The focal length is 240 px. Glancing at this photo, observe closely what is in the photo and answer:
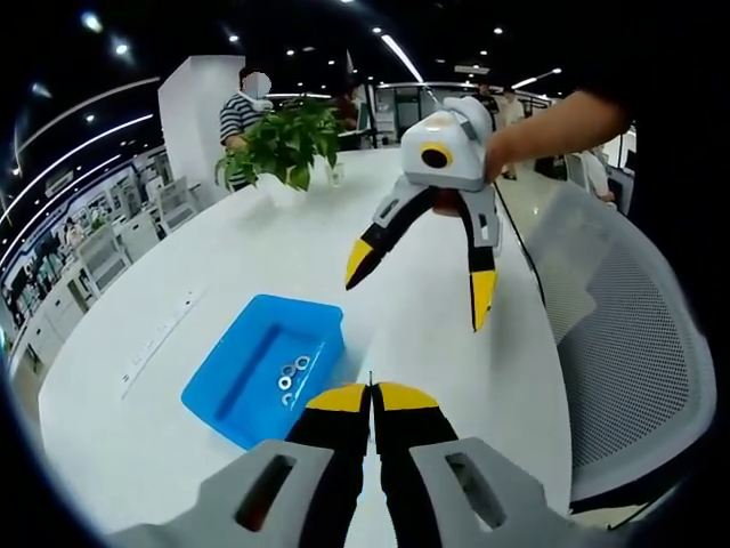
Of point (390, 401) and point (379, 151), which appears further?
point (379, 151)

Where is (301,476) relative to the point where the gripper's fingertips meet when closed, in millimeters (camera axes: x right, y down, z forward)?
(-21, -9, -73)

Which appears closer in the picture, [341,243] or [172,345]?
[172,345]

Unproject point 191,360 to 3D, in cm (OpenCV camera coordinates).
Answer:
(-25.5, 12.1, 25.7)

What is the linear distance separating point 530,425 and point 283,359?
0.279 meters

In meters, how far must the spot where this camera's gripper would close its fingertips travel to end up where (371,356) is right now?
0.146

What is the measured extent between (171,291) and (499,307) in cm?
62.5

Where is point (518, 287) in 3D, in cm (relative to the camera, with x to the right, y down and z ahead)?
(22.5, 1.8, 31.7)

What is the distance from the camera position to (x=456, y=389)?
0.211 m

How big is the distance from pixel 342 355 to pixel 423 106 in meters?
6.287

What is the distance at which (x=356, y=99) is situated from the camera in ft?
5.494

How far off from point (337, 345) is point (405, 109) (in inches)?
245.55

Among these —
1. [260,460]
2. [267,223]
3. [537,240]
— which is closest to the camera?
[260,460]

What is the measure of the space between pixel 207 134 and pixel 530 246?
342.8 cm

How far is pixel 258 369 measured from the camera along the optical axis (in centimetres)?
24.7

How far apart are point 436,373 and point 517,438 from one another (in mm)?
113

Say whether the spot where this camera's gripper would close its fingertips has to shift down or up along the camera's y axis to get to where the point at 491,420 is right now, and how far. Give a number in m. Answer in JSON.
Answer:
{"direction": "down", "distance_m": 0.079}

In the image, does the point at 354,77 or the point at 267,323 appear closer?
the point at 267,323

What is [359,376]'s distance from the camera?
0.782ft

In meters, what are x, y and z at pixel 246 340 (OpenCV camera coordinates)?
(-0.148, 0.079, 0.256)

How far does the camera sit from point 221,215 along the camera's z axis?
0.787 meters

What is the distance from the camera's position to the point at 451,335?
26.9 centimetres

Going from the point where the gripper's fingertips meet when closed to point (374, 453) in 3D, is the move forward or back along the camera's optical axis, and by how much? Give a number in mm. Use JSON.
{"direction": "forward", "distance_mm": 53}

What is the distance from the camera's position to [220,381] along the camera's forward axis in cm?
21.1

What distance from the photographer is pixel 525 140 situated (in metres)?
0.210

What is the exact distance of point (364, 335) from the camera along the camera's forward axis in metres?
0.284

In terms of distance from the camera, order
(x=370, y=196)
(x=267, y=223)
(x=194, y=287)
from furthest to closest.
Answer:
(x=370, y=196) > (x=267, y=223) > (x=194, y=287)
